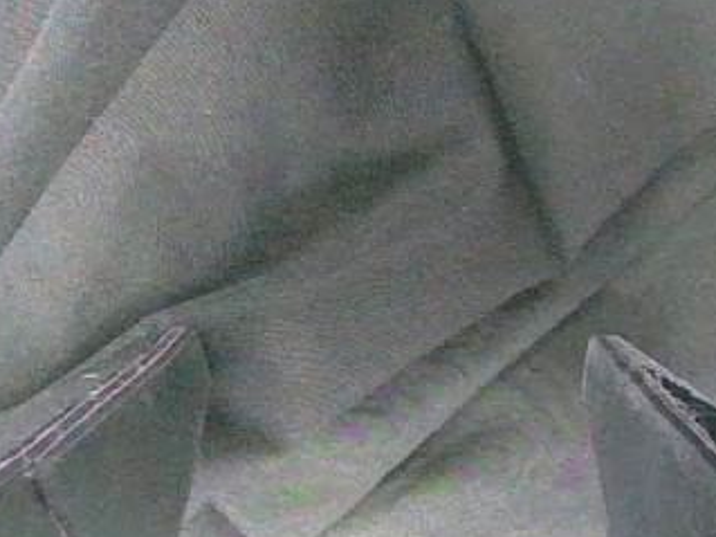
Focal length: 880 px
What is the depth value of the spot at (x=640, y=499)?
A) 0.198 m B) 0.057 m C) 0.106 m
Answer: C
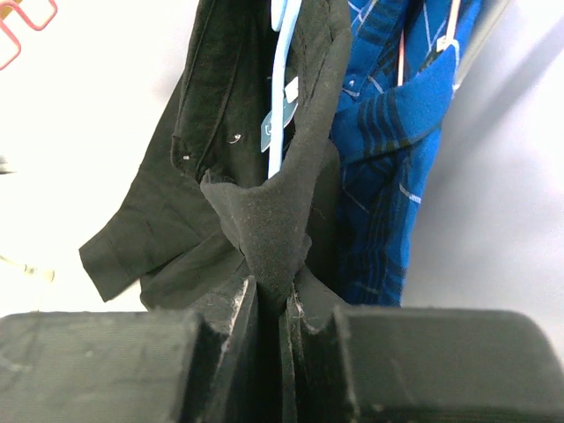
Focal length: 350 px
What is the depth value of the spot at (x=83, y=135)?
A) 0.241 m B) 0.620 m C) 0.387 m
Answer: B
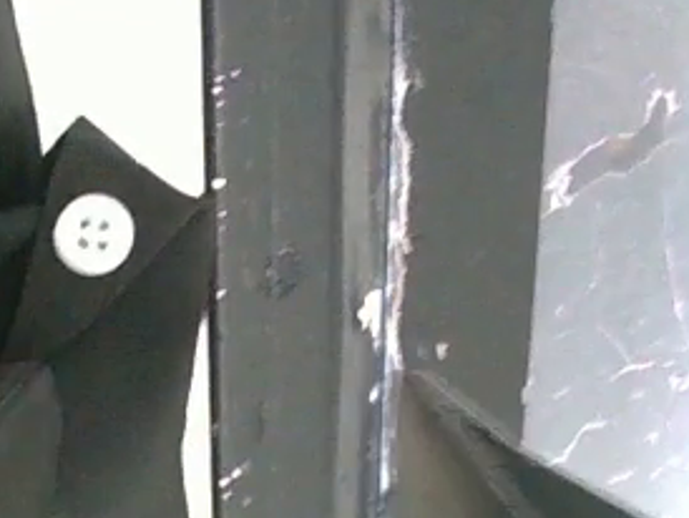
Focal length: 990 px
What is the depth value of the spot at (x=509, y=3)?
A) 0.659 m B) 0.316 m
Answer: B
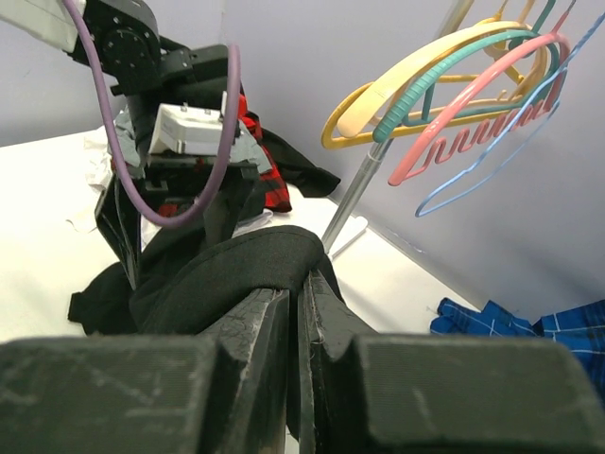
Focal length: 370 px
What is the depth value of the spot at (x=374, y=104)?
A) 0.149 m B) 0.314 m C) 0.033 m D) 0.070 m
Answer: B
